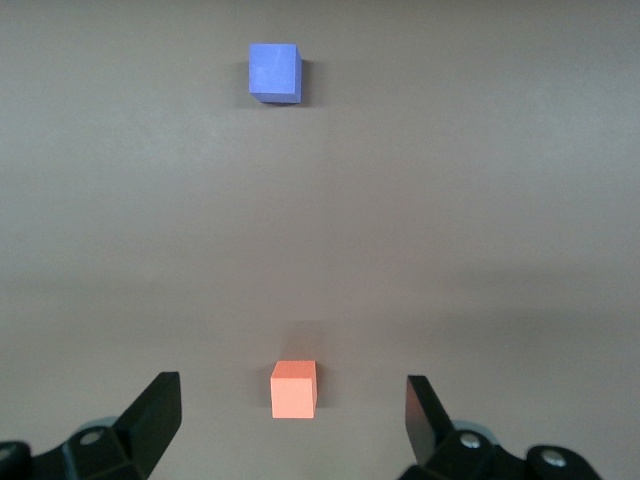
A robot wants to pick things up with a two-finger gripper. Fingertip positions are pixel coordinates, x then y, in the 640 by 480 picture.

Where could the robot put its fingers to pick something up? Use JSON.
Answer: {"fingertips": [[246, 76], [306, 76]]}

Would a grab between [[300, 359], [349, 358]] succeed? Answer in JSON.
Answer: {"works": false, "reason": "slips"}

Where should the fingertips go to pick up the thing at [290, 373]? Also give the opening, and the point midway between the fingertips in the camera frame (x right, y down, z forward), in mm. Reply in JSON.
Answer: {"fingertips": [[268, 387], [321, 388]], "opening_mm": 80, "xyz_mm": [-41, 220, 581]}

